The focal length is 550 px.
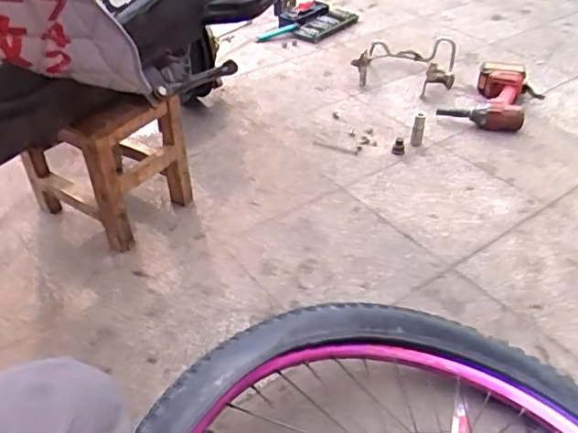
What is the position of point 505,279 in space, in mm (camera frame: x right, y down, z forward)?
(384, 111, 971)

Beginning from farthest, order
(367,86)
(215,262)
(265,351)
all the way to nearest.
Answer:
1. (367,86)
2. (215,262)
3. (265,351)

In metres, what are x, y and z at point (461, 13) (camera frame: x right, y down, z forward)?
(0.652, -0.770, 2.071)

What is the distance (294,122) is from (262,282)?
1.896 feet

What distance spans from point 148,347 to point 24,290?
0.274 m

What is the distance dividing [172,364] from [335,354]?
0.853 feet

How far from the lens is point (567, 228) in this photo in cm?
106.0

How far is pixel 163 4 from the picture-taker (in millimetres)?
877

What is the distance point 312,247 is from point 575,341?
0.465 m

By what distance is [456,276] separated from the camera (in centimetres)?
98.3

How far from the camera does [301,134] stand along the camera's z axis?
1.377 meters

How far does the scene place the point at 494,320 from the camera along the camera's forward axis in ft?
2.934

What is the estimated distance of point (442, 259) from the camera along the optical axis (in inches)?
39.92

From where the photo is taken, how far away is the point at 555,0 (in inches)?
81.78

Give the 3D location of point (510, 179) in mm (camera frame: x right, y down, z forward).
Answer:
(480, -80, 1185)

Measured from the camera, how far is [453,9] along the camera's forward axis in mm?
2161

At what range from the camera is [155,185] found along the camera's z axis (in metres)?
1.187

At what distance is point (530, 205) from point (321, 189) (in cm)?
43.2

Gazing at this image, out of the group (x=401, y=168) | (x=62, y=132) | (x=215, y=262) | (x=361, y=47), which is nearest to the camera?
(x=62, y=132)

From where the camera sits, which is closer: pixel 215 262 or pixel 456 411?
pixel 456 411

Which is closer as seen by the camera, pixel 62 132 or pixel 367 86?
pixel 62 132

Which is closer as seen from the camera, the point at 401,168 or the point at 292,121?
the point at 401,168

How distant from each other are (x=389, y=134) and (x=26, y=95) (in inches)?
34.05
